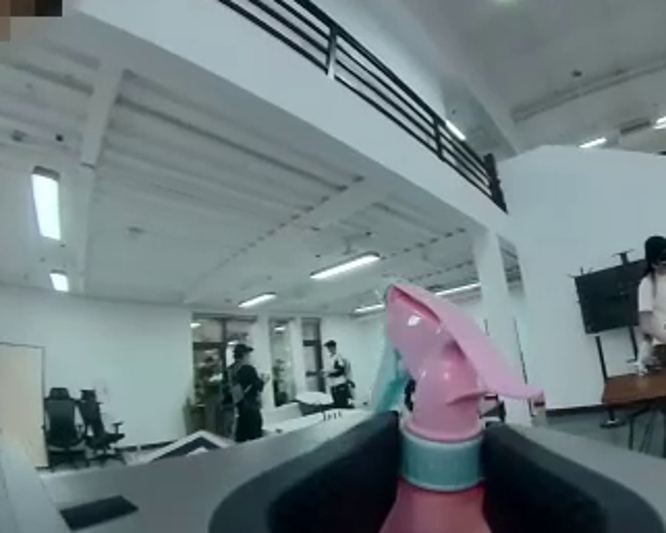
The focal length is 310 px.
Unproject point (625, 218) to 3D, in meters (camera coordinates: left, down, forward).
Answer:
(-2.970, -0.525, 2.279)

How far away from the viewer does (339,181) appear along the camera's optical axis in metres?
2.47

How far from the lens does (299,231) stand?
3.23 meters

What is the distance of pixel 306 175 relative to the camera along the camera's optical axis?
2.42 meters

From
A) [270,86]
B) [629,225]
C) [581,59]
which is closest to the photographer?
[270,86]

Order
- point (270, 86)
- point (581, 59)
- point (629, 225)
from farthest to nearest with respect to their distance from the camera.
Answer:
point (581, 59) → point (629, 225) → point (270, 86)

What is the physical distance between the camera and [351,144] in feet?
6.25

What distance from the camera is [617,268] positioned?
7.497 ft

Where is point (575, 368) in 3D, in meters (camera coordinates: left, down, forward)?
(-2.607, 1.194, 2.671)

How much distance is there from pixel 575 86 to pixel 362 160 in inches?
181.55

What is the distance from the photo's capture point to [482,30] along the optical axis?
3.30 meters

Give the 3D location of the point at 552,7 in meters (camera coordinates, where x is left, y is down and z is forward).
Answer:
(-2.525, -3.487, 2.657)

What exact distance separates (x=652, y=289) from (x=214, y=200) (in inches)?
138.08

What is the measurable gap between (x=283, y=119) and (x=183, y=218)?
1771 millimetres

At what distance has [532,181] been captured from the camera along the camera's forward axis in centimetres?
328.9

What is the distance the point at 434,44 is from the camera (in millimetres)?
3492

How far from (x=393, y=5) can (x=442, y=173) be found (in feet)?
7.77

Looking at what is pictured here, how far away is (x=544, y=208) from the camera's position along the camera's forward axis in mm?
3127

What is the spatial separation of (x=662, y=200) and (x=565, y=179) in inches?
46.24

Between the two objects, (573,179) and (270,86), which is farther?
(573,179)

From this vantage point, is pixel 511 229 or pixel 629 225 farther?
pixel 511 229

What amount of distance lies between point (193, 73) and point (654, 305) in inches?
119.85

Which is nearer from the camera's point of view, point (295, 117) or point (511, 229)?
point (295, 117)
